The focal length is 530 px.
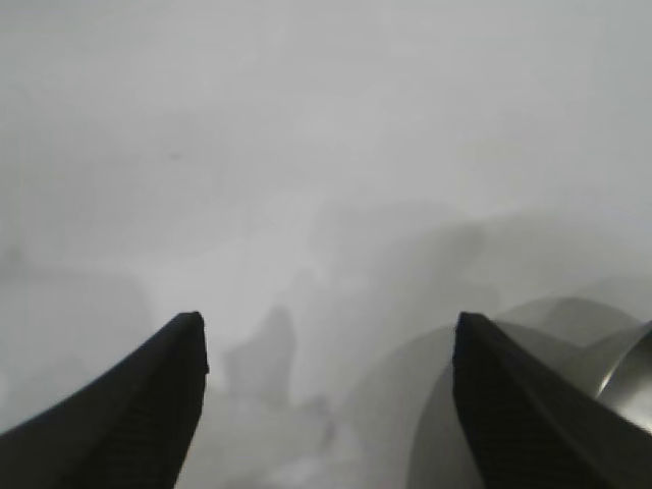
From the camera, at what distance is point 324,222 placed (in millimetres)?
279

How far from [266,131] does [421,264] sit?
0.111 m

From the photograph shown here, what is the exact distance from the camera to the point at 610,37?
0.395 meters

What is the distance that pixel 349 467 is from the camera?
252 mm

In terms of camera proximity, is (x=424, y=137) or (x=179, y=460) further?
(x=424, y=137)

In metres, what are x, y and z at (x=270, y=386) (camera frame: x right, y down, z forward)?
(-0.029, 0.073, 0.249)

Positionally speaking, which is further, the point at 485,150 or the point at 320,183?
the point at 485,150

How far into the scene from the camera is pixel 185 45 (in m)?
0.277

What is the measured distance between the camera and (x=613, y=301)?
0.332 m

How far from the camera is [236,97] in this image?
280 mm

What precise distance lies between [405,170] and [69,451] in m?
0.256

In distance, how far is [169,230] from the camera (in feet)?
0.823

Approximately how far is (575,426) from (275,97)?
24.3 cm

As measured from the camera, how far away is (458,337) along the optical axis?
120 mm

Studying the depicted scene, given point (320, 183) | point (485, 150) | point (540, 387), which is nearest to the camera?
point (540, 387)

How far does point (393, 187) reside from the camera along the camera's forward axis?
0.980 ft

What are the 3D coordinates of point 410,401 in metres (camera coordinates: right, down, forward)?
(0.040, 0.088, 0.270)

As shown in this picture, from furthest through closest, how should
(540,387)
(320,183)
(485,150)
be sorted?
(485,150) > (320,183) > (540,387)

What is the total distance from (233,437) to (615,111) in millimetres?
332

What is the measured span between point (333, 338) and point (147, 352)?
17.3 centimetres

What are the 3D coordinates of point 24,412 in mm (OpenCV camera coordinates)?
(-124, 73, 214)

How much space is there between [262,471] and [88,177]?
15.6cm
